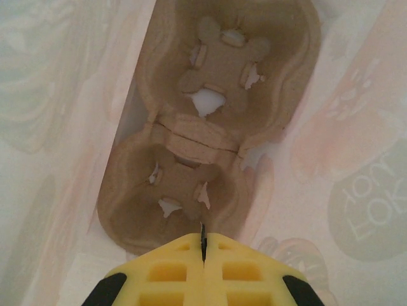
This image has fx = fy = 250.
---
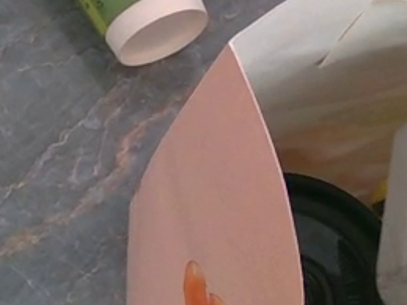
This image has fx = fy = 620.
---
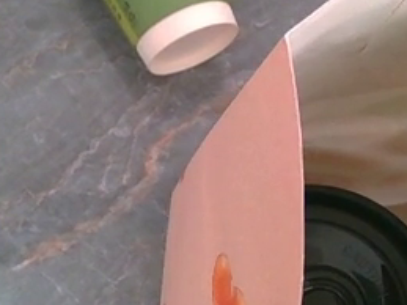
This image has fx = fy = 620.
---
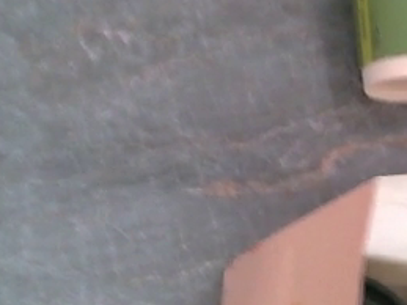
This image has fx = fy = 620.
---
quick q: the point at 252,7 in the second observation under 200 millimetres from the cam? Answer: No.
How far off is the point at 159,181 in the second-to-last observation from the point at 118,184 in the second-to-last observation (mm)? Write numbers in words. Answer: Twenty-four millimetres.
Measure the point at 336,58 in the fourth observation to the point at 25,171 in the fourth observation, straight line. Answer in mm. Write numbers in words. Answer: Two hundred twenty-nine millimetres.
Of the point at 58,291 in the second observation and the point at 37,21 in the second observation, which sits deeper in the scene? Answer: The point at 37,21 in the second observation.
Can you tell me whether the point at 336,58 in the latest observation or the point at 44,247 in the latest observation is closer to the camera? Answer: The point at 44,247 in the latest observation.
